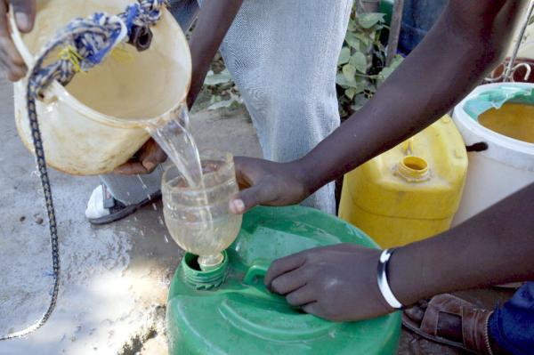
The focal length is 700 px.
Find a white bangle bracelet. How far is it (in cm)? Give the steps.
Pixel: (384, 281)
Edges: (382, 252), (392, 307)
Apparent size = sqrt((392 - 382)**2 + (307 - 252)**2) = 56 px
Actual size ~ 6.8 cm
Depth = focal length * actual size / apparent size = 700 * 6.8 / 56 = 85.0 cm
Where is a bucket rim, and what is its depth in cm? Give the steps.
Pixel: (93, 112)
Edges: (28, 71), (186, 94)
Apparent size = sqrt((186 - 28)**2 + (94 - 71)**2) = 160 px
Actual size ~ 18.0 cm
Depth = focal length * actual size / apparent size = 700 * 18.0 / 160 = 78.8 cm
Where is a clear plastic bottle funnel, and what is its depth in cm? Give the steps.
Pixel: (203, 209)
Edges: (202, 270), (204, 152)
Apparent size = sqrt((204 - 202)**2 + (270 - 152)**2) = 118 px
Actual size ~ 16.1 cm
Depth = focal length * actual size / apparent size = 700 * 16.1 / 118 = 95.5 cm
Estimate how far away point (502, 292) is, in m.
1.367
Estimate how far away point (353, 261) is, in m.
0.885
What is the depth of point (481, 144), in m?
1.296
